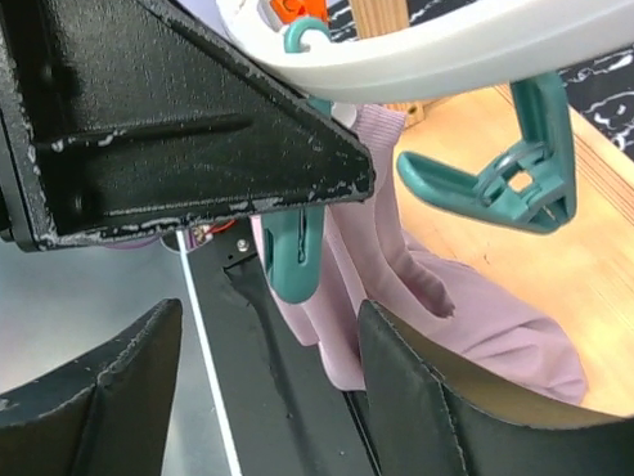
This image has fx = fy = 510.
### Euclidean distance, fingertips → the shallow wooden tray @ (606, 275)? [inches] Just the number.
16

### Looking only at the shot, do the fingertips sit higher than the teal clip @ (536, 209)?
no

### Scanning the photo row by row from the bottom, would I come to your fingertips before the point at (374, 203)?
yes

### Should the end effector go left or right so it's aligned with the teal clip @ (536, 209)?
right

